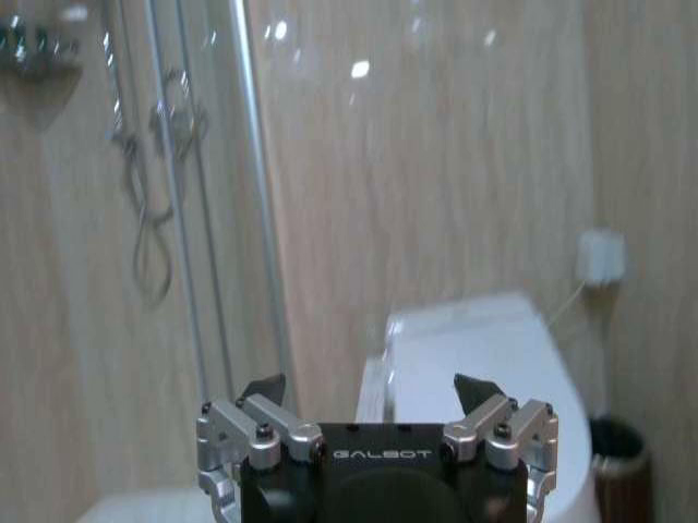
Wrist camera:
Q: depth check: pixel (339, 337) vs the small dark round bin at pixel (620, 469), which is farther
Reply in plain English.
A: Pixel (339, 337) lies farther out.
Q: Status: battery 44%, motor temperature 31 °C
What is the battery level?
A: 44%
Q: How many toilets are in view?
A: There is one toilet in view.
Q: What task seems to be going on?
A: Possibly bathroom cleaning or tidying
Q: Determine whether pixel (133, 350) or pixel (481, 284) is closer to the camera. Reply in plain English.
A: I'd say pixel (481, 284).
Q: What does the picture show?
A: A robot gripper faces a bathroom with a white toilet, a dark bin, a glass shower partition and wood-look walls.
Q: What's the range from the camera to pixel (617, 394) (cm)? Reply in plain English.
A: It's 96.5cm away.
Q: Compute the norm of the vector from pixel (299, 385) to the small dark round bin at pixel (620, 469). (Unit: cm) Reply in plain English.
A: That's roughly 83.2cm.
